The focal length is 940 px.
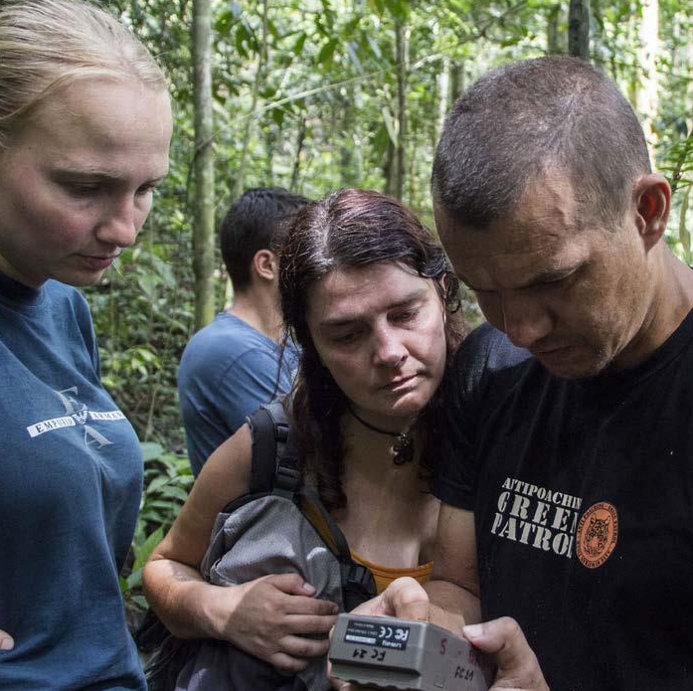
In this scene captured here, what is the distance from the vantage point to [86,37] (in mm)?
2165

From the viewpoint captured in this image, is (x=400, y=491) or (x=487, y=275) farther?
(x=400, y=491)

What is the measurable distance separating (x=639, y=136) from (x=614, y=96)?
0.31 ft

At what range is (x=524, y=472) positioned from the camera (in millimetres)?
2002

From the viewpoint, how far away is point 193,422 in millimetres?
4020

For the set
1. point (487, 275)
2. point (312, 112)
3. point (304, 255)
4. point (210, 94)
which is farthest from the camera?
point (312, 112)

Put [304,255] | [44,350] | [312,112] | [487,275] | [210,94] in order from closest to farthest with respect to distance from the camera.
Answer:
[487,275] → [44,350] → [304,255] → [210,94] → [312,112]

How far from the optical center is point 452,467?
7.29 feet

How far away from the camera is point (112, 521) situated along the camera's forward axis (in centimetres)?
229

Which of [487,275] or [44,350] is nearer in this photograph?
[487,275]

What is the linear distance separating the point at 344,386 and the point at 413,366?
0.21 metres

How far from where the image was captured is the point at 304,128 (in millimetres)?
9298

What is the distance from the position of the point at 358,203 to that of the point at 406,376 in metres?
0.52

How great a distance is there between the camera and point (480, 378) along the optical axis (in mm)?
2271

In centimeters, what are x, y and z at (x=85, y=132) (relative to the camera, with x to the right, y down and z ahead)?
(-57, -46, 202)

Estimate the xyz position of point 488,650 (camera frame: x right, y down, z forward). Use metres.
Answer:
(0.26, 0.56, 1.72)

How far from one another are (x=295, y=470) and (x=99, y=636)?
661 mm

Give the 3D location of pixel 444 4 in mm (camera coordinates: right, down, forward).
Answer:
(968, -3354, 9241)

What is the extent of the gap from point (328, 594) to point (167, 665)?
0.54 metres

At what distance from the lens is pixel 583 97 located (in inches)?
71.7

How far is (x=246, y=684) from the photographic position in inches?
92.7

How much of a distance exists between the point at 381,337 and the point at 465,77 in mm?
9739
